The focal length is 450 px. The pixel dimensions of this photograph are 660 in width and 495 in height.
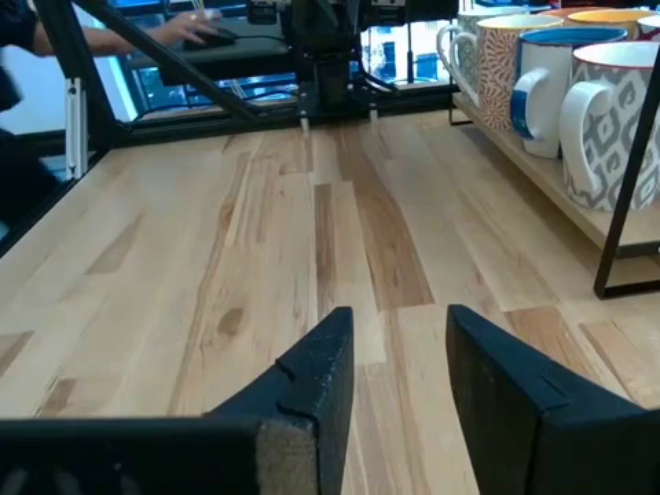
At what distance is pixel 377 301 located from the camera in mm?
338

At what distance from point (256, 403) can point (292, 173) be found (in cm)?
51.0

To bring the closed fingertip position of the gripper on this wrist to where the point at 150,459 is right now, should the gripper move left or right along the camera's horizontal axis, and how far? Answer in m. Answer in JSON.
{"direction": "left", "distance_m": 0.032}

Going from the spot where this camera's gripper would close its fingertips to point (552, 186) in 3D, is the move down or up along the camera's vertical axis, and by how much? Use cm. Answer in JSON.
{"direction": "up", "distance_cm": 7.0}

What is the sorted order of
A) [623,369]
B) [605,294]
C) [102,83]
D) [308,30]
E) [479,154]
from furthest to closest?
[102,83]
[479,154]
[308,30]
[605,294]
[623,369]

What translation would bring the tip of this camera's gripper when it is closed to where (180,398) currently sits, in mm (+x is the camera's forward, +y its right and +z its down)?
(177, -111, 76)

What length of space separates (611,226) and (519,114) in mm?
128

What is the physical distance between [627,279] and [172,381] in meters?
0.327

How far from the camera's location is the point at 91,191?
0.582 m

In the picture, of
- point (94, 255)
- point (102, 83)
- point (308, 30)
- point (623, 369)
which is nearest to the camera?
point (623, 369)

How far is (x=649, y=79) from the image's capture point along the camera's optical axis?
228 mm

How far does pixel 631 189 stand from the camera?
257mm

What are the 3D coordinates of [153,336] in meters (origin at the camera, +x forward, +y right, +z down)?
(0.338, -0.130, 0.066)

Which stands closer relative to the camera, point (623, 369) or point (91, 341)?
point (623, 369)

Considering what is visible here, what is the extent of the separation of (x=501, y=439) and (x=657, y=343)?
10.54 inches

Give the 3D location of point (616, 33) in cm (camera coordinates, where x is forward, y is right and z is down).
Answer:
(35.1, 23.8, -17.8)

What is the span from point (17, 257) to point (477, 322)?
501 millimetres

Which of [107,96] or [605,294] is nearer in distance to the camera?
[605,294]

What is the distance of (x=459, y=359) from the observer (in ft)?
0.299

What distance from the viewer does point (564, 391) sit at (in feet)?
0.207

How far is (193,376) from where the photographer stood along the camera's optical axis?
0.984ft

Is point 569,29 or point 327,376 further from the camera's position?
point 569,29

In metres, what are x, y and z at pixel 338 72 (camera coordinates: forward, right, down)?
(0.664, 0.015, -0.261)

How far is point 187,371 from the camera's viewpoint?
303 millimetres

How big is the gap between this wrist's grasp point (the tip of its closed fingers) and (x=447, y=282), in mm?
250

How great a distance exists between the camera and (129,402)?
0.945 feet

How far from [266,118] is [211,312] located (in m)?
0.438
